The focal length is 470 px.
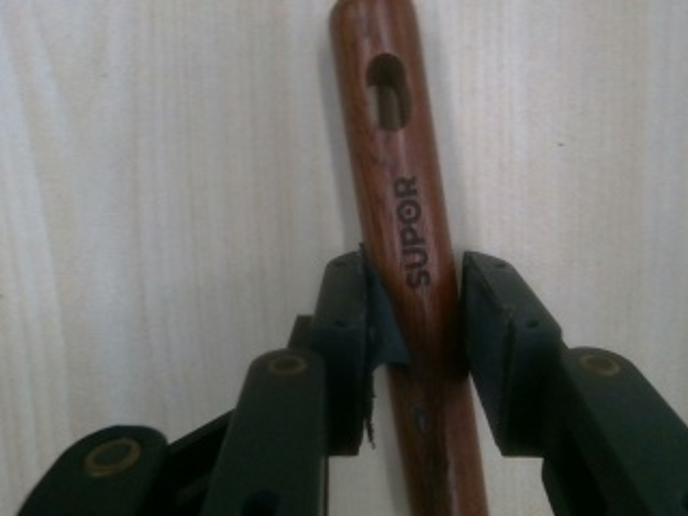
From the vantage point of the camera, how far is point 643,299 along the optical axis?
0.114 meters

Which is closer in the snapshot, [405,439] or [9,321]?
[405,439]

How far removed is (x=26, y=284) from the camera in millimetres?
119

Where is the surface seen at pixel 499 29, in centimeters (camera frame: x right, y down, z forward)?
(3.6, -5.2, 10.4)

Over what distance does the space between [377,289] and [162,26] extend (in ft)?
0.252

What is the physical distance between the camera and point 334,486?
127 mm

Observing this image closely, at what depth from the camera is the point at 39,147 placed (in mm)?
113

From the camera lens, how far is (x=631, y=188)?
0.359ft

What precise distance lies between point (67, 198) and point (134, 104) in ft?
0.092

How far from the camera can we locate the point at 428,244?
0.088 metres

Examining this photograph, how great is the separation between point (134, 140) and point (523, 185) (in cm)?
9.3

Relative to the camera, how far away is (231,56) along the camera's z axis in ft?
0.353

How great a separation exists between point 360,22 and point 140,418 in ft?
0.357

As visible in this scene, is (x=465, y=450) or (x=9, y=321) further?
(x=9, y=321)

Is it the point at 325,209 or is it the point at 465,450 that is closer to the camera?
the point at 465,450

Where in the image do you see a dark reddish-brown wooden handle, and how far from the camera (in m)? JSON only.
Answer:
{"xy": [411, 259], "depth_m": 0.088}

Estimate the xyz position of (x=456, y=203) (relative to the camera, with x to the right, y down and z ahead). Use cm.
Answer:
(2.8, -1.3, 11.2)

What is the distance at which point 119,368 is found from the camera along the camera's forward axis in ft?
0.401
